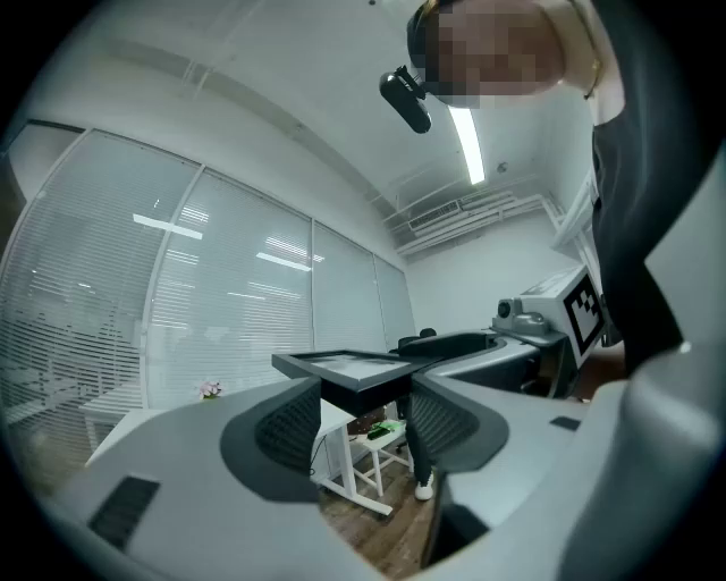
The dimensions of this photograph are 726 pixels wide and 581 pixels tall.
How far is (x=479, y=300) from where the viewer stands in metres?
2.166

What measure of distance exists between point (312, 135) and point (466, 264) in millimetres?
2653

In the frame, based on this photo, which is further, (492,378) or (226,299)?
(226,299)

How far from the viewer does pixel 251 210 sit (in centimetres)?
102.1

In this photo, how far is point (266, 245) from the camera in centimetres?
107.1

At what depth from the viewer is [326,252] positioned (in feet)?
4.955

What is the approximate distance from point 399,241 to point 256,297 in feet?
8.064

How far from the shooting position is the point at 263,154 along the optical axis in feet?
3.817

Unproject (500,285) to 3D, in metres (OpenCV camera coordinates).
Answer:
(1.919, -0.078, 2.032)

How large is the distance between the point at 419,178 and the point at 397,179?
0.302m

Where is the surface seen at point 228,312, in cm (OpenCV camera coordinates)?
(-75.1, 12.0, 79.7)

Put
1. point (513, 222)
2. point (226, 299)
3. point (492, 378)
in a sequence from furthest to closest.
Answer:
point (513, 222) → point (226, 299) → point (492, 378)

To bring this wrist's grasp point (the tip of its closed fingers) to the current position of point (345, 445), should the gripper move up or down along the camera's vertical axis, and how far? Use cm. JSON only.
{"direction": "down", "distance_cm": 83.3}

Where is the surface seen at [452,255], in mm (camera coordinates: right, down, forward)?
(1379, -553, 2490)

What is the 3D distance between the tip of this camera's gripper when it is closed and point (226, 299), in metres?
1.043

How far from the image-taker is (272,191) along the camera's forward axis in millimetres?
1189

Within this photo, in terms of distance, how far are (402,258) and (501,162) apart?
2.070 m

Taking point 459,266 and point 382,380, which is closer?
point 382,380

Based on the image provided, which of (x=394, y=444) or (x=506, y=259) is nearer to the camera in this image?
(x=394, y=444)

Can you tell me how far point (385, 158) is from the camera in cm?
177.0

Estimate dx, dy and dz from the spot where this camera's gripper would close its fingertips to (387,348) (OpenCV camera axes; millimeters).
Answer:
(252, 603, 1752)

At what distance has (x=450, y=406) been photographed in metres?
0.068

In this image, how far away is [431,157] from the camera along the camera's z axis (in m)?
1.731

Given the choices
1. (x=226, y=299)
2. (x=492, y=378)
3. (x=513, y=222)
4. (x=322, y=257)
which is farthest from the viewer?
(x=513, y=222)

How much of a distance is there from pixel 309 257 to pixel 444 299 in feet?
6.661

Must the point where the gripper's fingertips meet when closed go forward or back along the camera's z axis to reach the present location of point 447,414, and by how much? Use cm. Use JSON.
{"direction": "back", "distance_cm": 4.0}

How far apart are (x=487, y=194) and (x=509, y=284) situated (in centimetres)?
134.0
